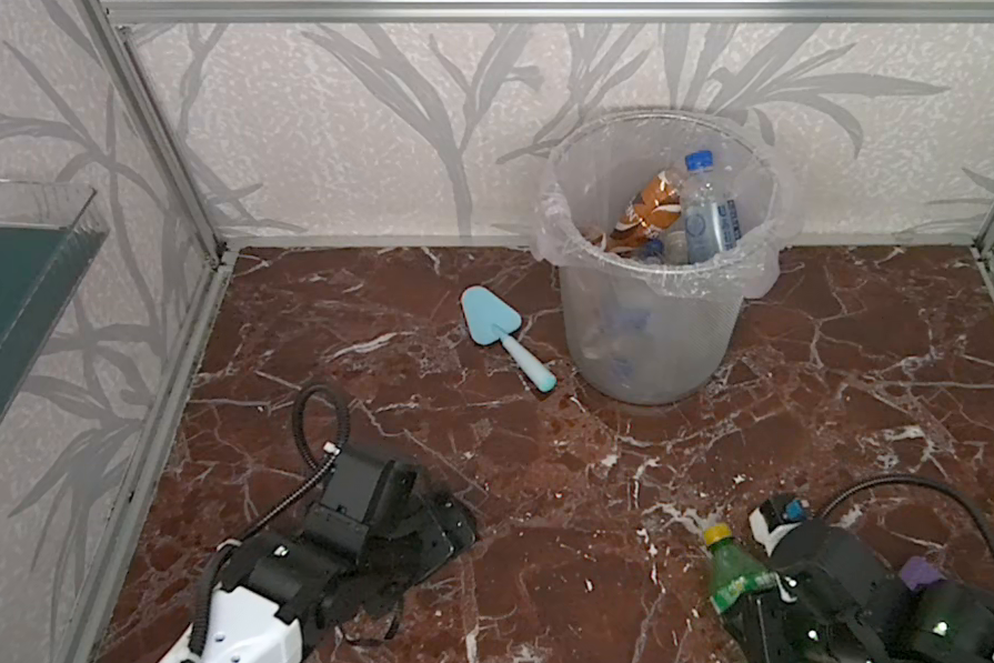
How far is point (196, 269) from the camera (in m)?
1.27
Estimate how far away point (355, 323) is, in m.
1.15
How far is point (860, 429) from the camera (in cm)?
103.7
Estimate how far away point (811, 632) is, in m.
0.68
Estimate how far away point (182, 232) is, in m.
1.22
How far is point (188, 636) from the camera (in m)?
0.51
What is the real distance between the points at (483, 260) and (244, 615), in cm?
74.9
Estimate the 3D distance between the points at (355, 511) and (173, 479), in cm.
49.2
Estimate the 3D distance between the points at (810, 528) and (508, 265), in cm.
67.4
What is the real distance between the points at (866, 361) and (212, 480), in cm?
85.8
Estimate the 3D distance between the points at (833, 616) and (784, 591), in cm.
10.0
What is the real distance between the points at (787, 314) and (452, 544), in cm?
63.3
